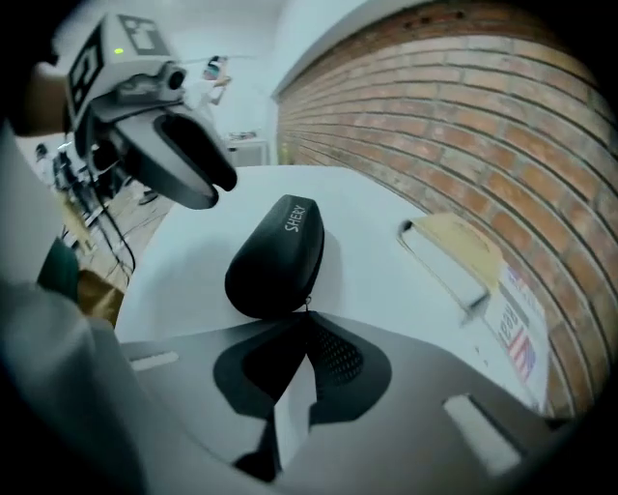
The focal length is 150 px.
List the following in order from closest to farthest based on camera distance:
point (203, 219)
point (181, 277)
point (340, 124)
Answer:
point (181, 277)
point (203, 219)
point (340, 124)

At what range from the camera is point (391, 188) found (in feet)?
1.42

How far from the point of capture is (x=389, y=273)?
17.0 cm

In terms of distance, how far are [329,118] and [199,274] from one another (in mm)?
935

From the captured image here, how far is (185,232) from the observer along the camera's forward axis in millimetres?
188

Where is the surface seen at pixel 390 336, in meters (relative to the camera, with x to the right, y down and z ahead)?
(0.085, 0.098, 0.124)

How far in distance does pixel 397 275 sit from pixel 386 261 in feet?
0.08

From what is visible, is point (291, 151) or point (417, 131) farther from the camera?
point (291, 151)

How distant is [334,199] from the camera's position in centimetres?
32.4

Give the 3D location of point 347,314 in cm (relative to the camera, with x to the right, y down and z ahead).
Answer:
(3.7, 6.9, 12.9)

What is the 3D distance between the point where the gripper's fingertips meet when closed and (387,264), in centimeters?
13.9

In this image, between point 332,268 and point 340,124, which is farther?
point 340,124

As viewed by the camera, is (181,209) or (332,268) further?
(181,209)

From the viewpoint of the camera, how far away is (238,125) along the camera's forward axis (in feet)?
5.95

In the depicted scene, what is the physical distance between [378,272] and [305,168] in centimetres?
47.9

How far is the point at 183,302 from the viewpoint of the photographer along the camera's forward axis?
0.11 m

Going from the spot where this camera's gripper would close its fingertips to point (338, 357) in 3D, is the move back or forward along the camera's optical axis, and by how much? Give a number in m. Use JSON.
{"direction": "back", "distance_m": 0.039}

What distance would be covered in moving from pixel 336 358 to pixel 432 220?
257 mm

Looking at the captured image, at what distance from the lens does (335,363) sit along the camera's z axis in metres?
0.07

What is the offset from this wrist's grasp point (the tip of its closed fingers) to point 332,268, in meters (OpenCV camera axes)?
(0.036, -0.022, 0.066)

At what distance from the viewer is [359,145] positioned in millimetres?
523

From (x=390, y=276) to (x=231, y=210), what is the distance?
11.00 inches

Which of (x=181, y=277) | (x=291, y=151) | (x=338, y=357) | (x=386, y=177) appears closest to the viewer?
(x=338, y=357)

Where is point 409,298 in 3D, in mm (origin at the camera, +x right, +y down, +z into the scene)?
(117, 64, 142)

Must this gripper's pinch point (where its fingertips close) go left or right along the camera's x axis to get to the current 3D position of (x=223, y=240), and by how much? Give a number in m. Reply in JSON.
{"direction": "left", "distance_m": 0.111}

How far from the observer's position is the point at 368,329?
129mm

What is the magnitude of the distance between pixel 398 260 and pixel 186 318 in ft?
0.85
